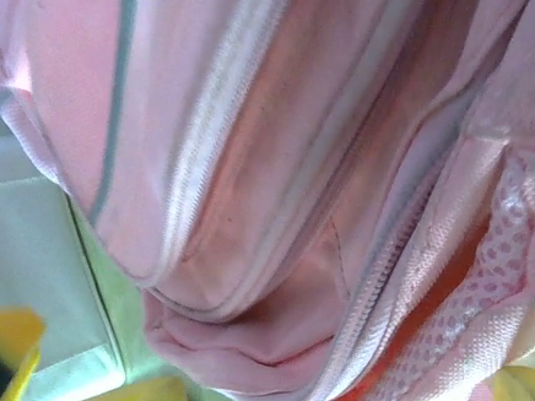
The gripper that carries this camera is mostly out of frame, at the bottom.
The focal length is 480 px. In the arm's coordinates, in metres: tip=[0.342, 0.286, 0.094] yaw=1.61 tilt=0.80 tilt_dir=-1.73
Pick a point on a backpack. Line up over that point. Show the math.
Backpack: pixel (357, 139)
Spot straight below the gripper: (394, 357)
Offset right in the picture: about -0.027 m
Offset up in the picture: about 0.042 m
Picture right, in the arm's axes = (cos(yaw), sin(yaw)) = (cos(1.61), sin(1.61)) = (-0.039, 0.999)
Picture up, in the arm's axes = (-sin(yaw), cos(yaw)) = (-0.999, -0.039)
Move = offset right * picture right + offset up * picture up = -0.027 * (-0.039, 0.999) + 0.042 * (-0.999, -0.039) = (-0.041, -0.029) m
Goal = tip + move = (0.342, 0.286) + (-0.041, -0.029) = (0.301, 0.257) m
Distance to move = sqrt((-0.041)^2 + (-0.029)^2) = 0.050 m
Lined up to begin with (within 0.02 m)? 0.050 >= 0.02, so no
